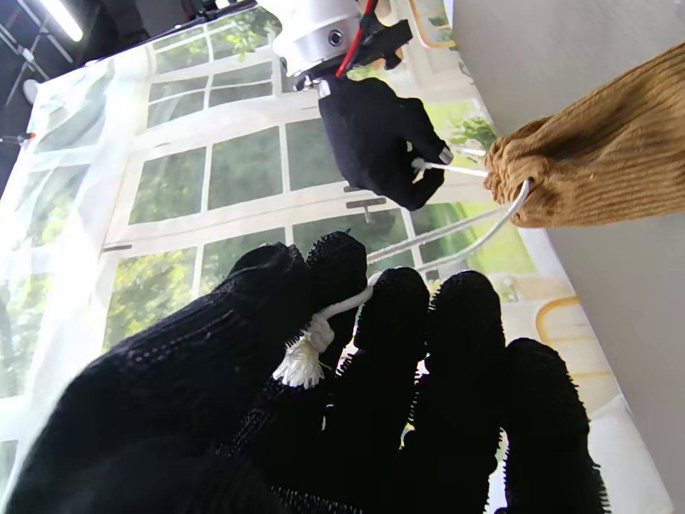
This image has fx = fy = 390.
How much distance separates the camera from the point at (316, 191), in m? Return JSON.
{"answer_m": 0.741}
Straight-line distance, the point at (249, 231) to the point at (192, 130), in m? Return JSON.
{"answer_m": 0.329}
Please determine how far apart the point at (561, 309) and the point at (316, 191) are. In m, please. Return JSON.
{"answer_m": 0.448}
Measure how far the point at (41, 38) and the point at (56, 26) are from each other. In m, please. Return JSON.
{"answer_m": 0.173}
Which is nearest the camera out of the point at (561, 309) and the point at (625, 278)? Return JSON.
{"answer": "point at (625, 278)"}
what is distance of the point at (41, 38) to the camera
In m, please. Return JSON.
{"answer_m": 2.660}
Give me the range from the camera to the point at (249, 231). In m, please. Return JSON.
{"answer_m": 0.716}
